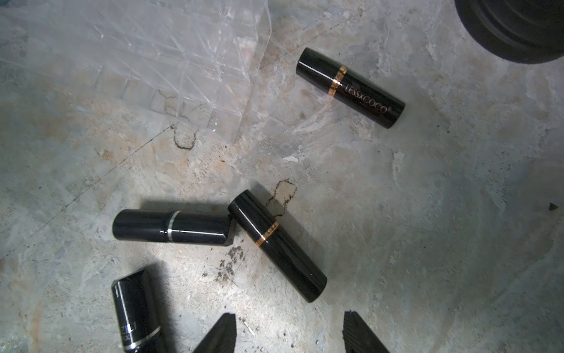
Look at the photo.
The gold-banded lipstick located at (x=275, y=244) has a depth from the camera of 12.8 cm.
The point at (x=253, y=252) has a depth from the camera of 14.4 cm.
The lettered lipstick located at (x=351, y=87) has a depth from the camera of 13.2 cm.
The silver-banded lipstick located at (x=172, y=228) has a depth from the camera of 13.2 cm.
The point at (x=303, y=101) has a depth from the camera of 13.9 cm.
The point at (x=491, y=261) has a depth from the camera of 14.2 cm.
